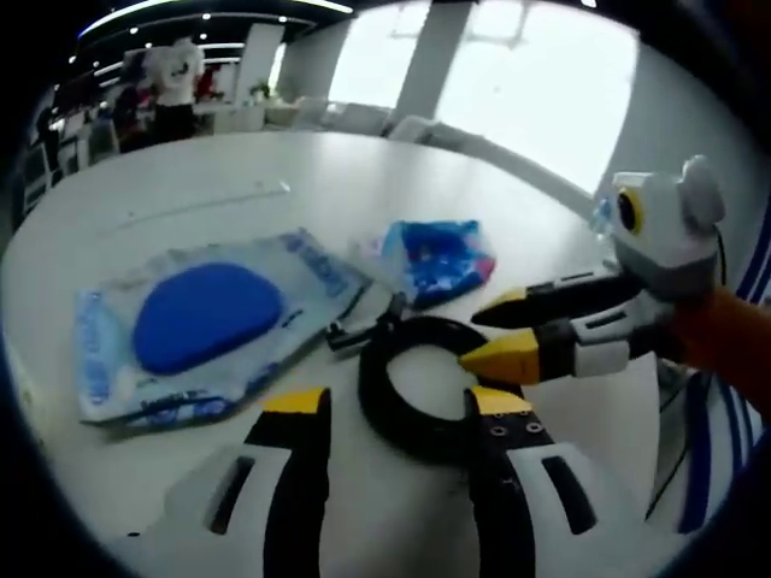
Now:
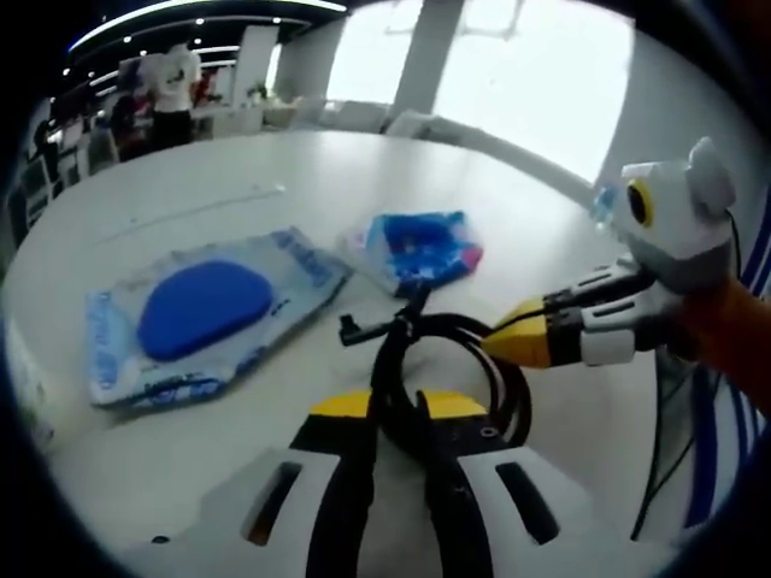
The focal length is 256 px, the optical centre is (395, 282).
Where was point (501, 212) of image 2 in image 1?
[507, 222]
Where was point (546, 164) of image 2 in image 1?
[546, 174]
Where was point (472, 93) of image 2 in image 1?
[475, 100]
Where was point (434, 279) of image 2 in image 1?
[450, 290]
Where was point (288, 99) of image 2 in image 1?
[290, 99]
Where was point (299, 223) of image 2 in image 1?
[307, 225]
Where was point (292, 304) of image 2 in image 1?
[306, 315]
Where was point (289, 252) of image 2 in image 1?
[300, 256]
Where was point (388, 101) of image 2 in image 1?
[390, 105]
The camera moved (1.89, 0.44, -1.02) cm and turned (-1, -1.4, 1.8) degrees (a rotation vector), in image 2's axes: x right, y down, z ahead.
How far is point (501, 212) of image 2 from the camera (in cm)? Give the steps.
In image 1: (507, 222)
Lens distortion: too large to triangulate
Depth ~ 48.8 cm
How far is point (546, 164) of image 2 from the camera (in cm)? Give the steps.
In image 1: (546, 174)
Lens distortion: too large to triangulate
Depth ~ 166.4 cm
